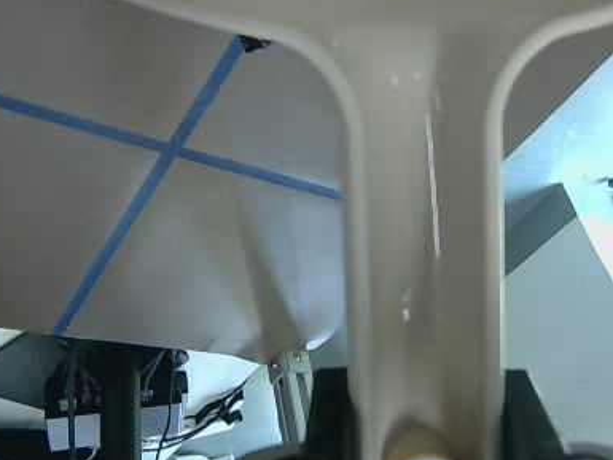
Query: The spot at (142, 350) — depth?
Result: I'd estimate 78.2 cm.
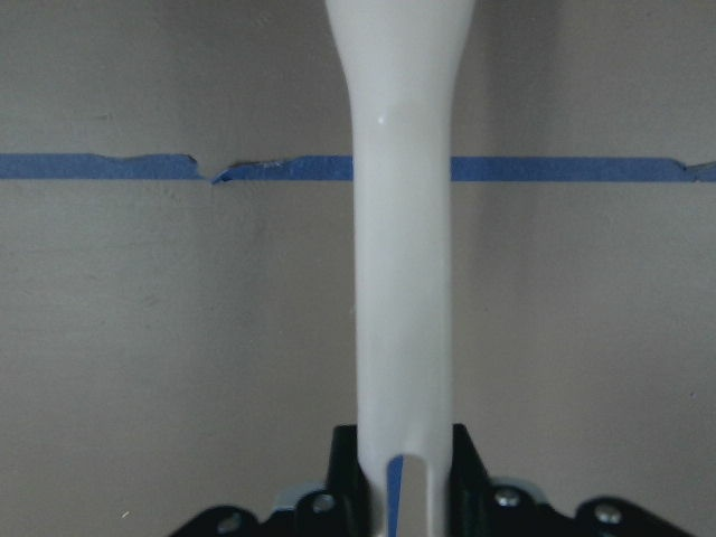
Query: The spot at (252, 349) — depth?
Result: I'd estimate 24.0 cm.
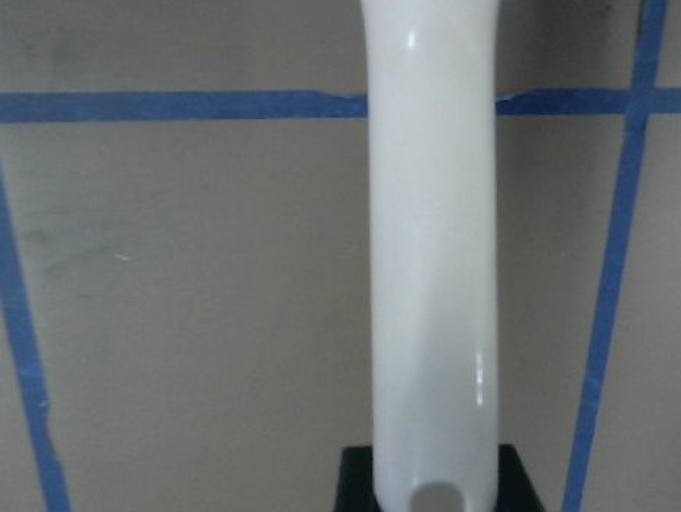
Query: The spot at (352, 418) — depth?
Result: I'd estimate 30.3 cm.
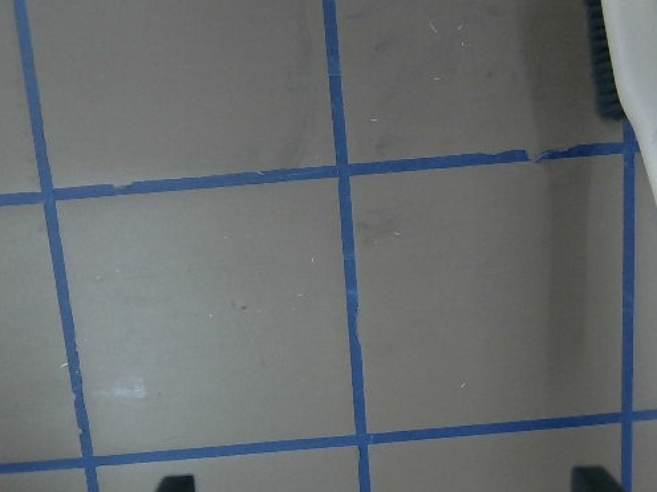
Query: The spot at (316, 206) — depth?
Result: I'd estimate 51.6 cm.
